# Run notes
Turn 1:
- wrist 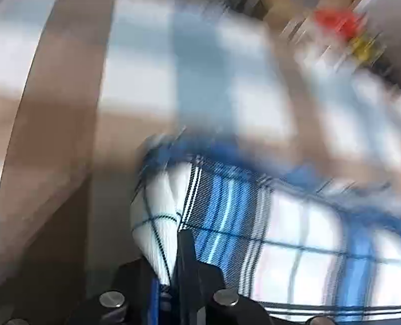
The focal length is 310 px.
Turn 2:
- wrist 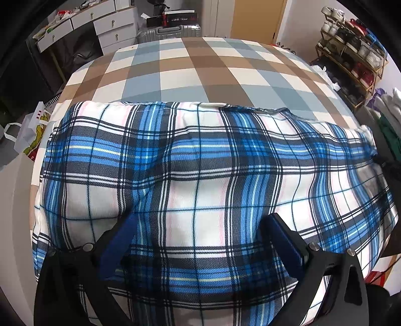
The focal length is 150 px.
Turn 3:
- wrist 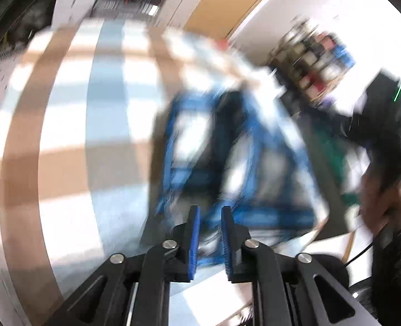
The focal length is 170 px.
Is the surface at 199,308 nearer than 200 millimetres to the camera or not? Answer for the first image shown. yes
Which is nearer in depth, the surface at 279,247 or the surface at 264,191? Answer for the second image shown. Between the surface at 264,191 and the surface at 279,247, the nearer to the camera turns out to be the surface at 279,247.
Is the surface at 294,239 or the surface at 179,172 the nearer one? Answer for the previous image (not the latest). Of the surface at 179,172 and the surface at 294,239, the one nearer the lens is the surface at 294,239.
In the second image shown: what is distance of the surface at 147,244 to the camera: The distance from the camera to the surface at 147,244 comes out to 98 millimetres.
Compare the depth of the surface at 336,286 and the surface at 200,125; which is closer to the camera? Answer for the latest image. Weighing the surface at 336,286 against the surface at 200,125 for camera distance, the nearer is the surface at 336,286.
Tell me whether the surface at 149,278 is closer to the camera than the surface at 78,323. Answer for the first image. no
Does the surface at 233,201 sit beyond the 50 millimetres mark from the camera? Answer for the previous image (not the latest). yes
